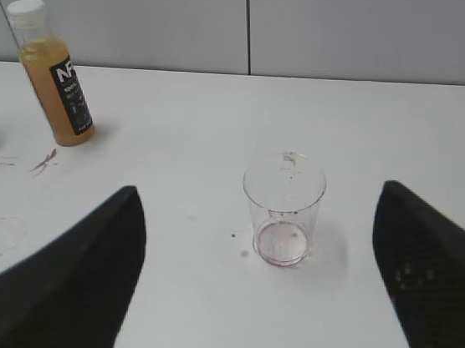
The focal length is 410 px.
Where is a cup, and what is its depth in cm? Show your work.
Position in the image: (283, 183)
Endpoints: (279, 154), (298, 261)
Span in pixels = √((298 − 279)² + (261 − 154)²) = 109 px
True span ≈ 10.3 cm
Depth = focal length × true span ÷ span in pixels = 410 × 10.3 ÷ 109 = 38.7 cm
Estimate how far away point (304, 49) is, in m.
0.612
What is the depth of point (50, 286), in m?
0.071
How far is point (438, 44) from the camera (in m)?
0.584
